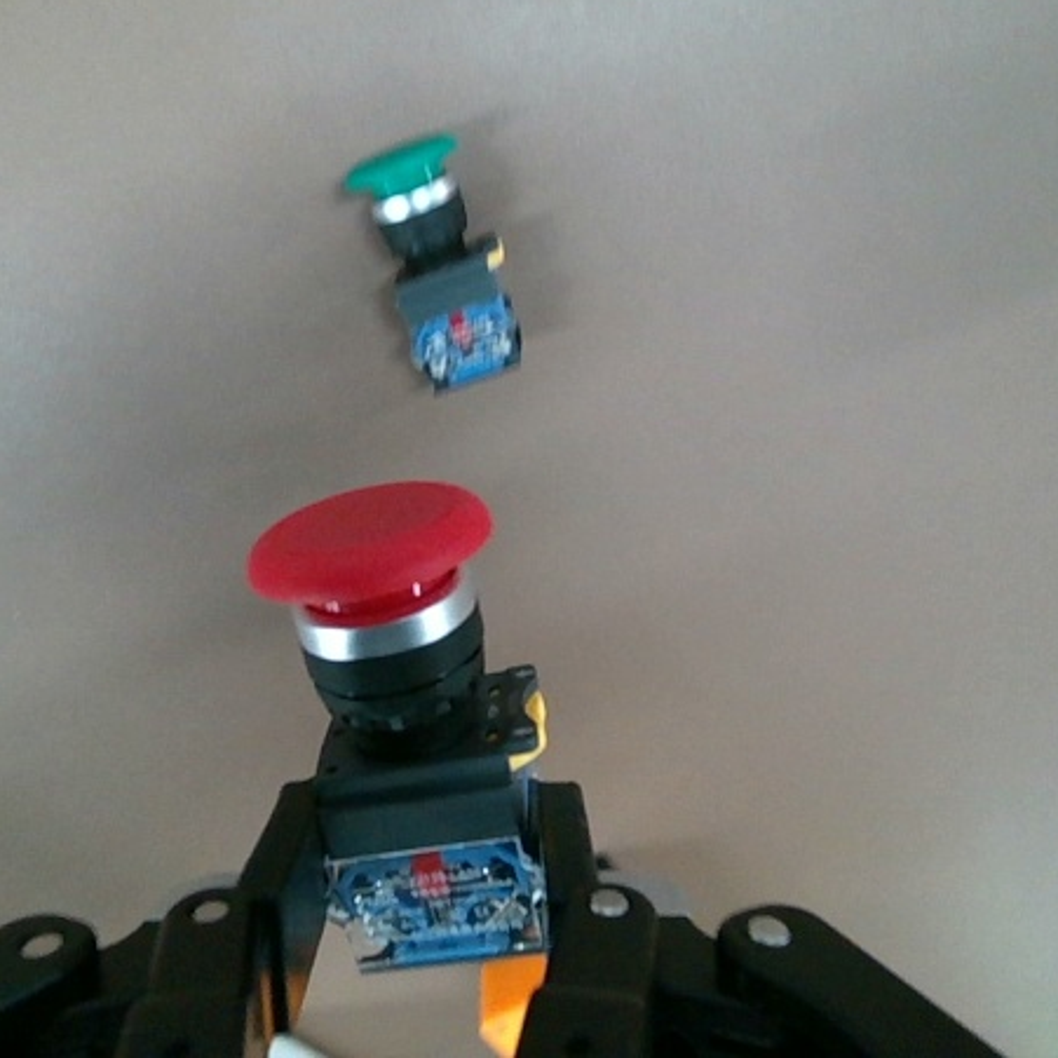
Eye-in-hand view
If someone denied that the green-capped button near [404, 167] is nearer the camera than the red button near [369, 554], would they be wrong or right? right
For a loop over y counting up from 0 in top-left-origin pixel coordinates, which is reached first, the green-capped button near [404, 167] or the red button near [369, 554]? the green-capped button
If the photo is revealed on screen with a downward wipe, which of the red button near [369, 554] or the green-capped button near [404, 167] shows up first? the green-capped button
